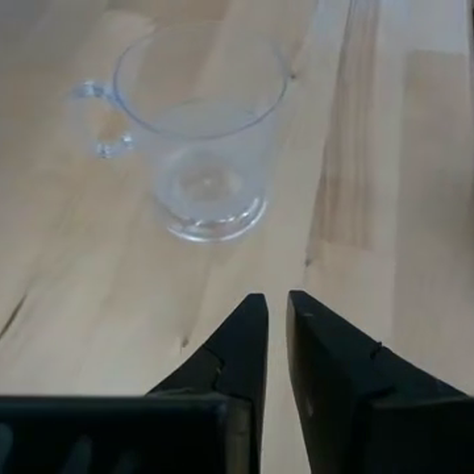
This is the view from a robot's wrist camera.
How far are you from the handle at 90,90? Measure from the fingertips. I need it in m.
0.248 metres from the fingertips.
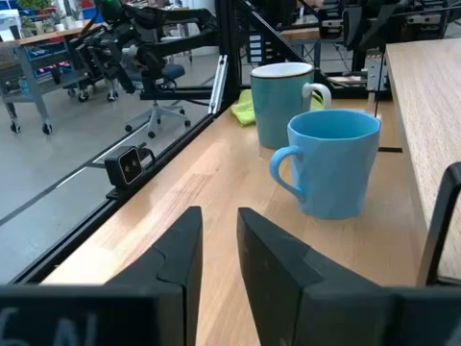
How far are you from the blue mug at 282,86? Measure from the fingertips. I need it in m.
0.384 metres from the fingertips.
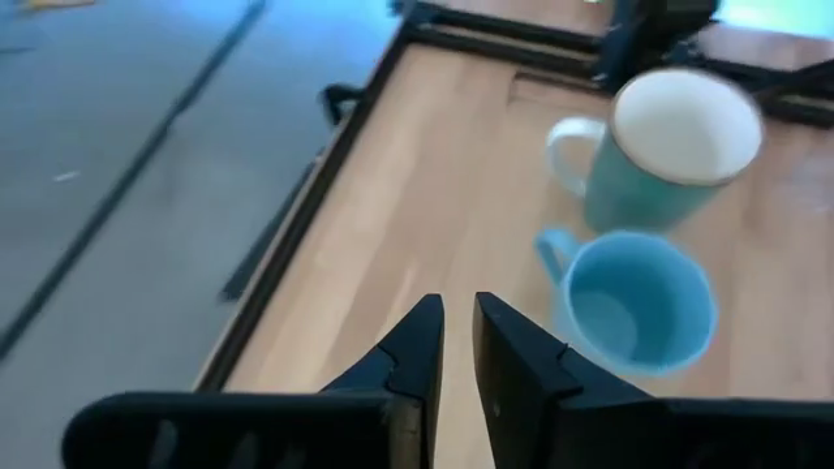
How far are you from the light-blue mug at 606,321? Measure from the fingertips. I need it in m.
0.274 metres from the fingertips.
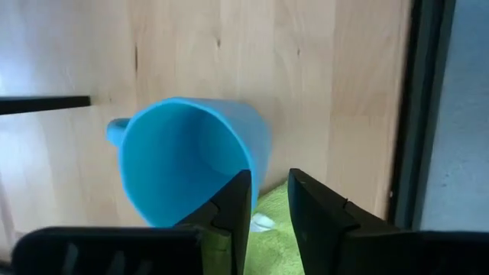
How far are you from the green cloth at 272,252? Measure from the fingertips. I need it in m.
0.147 metres from the fingertips.
